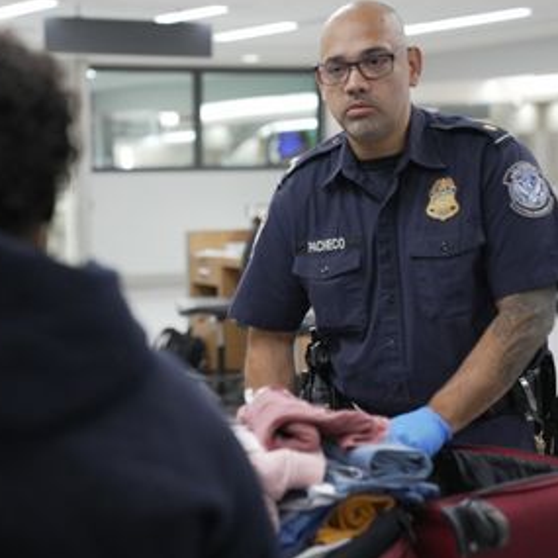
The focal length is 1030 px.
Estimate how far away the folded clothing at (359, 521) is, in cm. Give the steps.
Opposite edges: (322, 544), (382, 494)
Physical size ≈ 9.2 cm
Size in the image = √((382 - 322)² + (544 - 494)²) = 78 px
Distance = focal length × physical size / size in the image = 1030 × 9.2 / 78 = 121.5 cm
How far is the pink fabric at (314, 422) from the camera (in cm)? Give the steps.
Opposite edges: (245, 403), (379, 439)
Physical size ≈ 16.9 cm
Size in the image = √((379 - 245)² + (439 - 403)²) = 139 px
Distance = focal length × physical size / size in the image = 1030 × 16.9 / 139 = 125.2 cm
